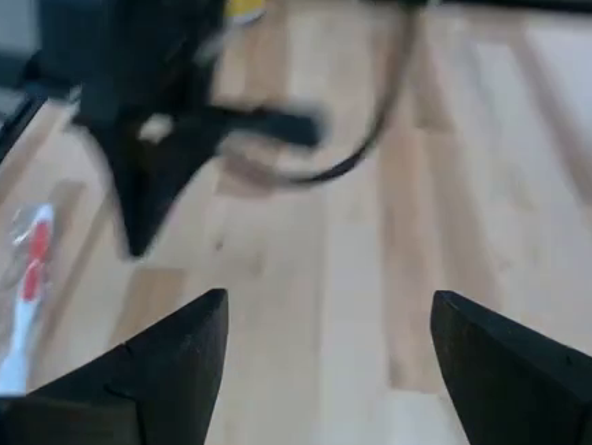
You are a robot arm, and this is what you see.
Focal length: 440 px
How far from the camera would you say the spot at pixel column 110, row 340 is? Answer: Approximately 27.3 cm.
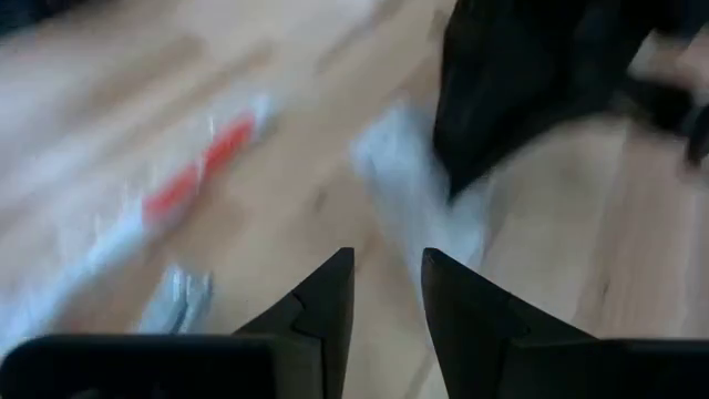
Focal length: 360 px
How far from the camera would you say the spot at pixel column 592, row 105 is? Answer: Approximately 14.1 cm.
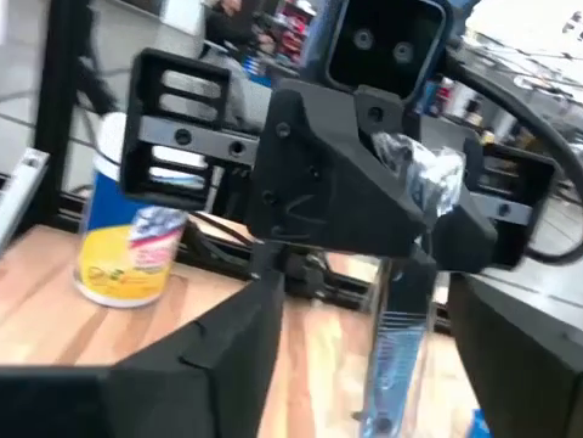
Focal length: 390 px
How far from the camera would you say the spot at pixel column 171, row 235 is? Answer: Approximately 47.3 cm.
